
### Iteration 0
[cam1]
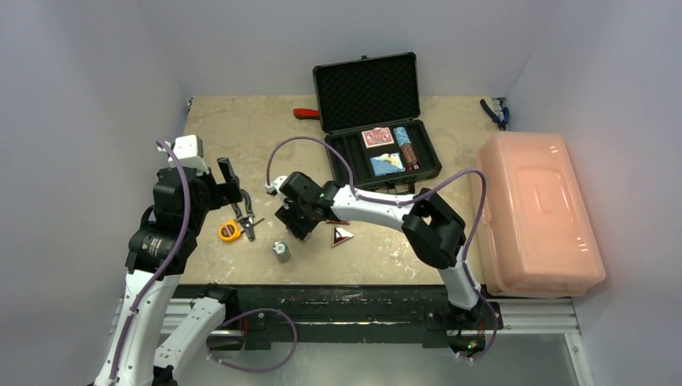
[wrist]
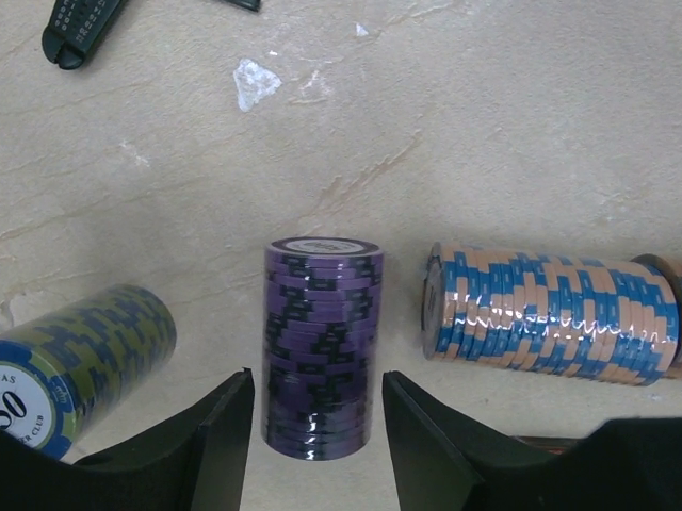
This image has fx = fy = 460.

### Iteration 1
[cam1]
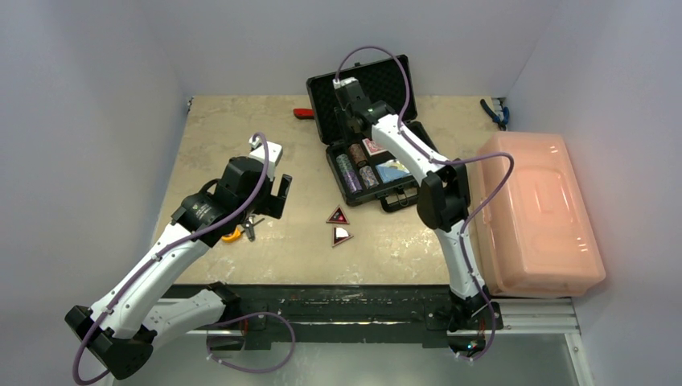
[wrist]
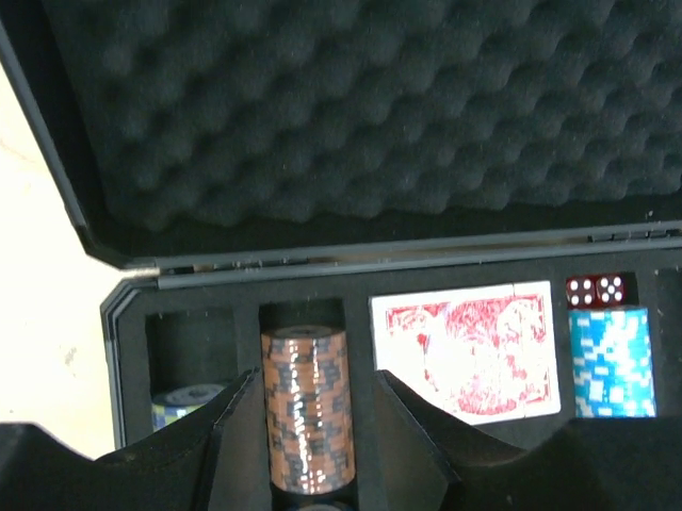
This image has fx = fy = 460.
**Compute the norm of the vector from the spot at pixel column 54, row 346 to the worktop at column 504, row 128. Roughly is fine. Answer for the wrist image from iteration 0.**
16 cm

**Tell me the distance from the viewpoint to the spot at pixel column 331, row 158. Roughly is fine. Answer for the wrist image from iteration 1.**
21 cm

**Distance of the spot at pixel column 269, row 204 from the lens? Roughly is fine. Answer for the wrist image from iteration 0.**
17 cm

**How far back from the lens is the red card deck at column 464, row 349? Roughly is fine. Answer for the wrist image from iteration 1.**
22 cm

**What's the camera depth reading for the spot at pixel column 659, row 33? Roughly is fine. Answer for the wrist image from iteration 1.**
19 cm

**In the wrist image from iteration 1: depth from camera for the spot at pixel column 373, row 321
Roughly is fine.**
22 cm

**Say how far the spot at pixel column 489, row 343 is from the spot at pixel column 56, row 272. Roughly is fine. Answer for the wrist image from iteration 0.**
17 cm

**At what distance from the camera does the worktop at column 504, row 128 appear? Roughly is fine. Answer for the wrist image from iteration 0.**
16 cm

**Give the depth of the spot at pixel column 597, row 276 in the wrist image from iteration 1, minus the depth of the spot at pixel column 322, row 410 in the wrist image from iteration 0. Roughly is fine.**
10 cm

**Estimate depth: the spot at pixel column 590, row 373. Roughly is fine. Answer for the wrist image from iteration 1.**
23 cm

